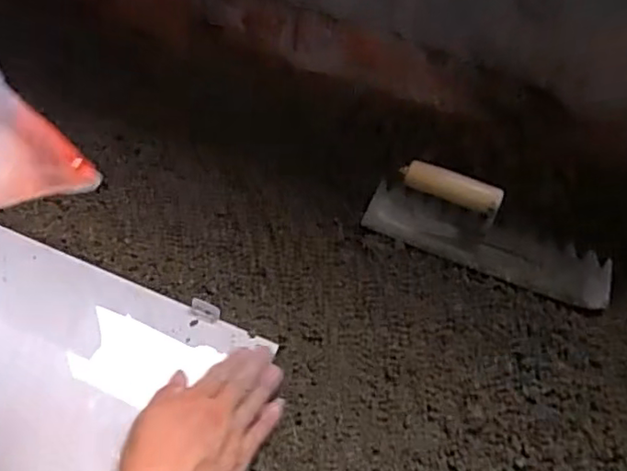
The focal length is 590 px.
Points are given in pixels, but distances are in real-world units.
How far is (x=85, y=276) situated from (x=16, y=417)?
0.153 meters

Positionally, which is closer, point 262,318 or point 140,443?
point 140,443

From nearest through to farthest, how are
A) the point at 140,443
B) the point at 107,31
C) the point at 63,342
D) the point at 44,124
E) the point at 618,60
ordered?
1. the point at 44,124
2. the point at 140,443
3. the point at 63,342
4. the point at 618,60
5. the point at 107,31

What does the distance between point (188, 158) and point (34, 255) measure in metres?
0.222

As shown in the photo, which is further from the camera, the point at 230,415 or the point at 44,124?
the point at 230,415

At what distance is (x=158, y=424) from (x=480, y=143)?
1.871 ft

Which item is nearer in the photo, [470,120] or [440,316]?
[440,316]

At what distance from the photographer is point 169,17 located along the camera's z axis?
871mm

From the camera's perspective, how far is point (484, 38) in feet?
2.418

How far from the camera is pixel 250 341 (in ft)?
1.896

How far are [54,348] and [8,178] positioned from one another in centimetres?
26.5

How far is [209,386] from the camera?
0.511 meters

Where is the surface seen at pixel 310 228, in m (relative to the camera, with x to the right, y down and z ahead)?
(-0.004, -0.008, 0.685)

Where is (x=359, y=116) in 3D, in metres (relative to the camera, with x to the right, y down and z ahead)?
(0.066, -0.173, 0.866)

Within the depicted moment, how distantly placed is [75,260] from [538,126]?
1.926ft

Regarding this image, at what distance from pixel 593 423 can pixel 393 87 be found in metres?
0.476

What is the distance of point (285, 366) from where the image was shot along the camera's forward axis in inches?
22.45

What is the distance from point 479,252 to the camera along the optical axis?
27.12 inches

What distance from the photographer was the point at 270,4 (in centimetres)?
79.4

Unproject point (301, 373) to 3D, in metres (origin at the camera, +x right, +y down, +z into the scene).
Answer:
(-0.012, 0.131, 0.569)

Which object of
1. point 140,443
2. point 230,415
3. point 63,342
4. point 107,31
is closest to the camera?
point 140,443

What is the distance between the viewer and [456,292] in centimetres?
65.3

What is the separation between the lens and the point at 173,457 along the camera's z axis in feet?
1.447
